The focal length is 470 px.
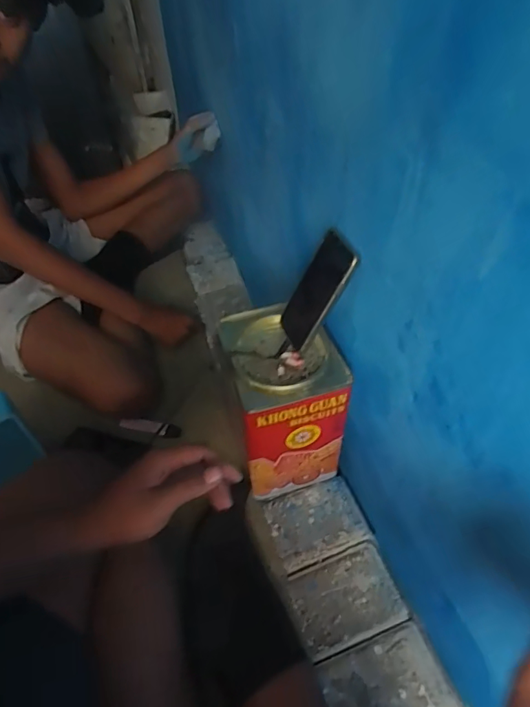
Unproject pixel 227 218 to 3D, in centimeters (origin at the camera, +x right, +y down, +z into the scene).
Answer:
(-9.2, -33.4, 115.2)

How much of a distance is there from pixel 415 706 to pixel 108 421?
23.61 inches

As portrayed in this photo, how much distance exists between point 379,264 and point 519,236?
0.178 meters

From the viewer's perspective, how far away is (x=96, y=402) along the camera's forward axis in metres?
0.808

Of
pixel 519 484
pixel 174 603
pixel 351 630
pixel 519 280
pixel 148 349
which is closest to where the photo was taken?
pixel 519 280

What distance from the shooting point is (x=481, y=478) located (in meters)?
0.396

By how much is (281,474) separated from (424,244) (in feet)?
1.337

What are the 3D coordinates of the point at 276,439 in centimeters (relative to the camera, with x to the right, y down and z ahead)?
(1.5, 11.3, 61.0)

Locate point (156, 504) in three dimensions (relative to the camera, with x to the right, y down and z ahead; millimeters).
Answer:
(-98, 136, 421)

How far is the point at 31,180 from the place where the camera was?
3.433 ft

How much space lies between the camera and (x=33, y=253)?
821mm

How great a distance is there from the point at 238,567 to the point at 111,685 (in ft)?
0.582

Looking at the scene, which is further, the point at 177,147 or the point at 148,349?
the point at 177,147

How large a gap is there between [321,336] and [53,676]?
1.500 feet

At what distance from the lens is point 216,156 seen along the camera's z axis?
1059mm

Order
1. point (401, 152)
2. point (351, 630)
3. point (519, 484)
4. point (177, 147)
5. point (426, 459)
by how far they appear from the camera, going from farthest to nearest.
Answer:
point (177, 147) > point (351, 630) > point (426, 459) > point (401, 152) > point (519, 484)

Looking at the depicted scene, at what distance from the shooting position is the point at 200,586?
55.0 cm

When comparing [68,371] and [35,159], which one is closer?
[68,371]

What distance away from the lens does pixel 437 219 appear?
1.202ft

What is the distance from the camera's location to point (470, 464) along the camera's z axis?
0.407 meters

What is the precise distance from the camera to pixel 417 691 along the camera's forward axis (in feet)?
1.796

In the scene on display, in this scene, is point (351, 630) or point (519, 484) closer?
point (519, 484)

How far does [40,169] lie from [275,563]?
0.926m
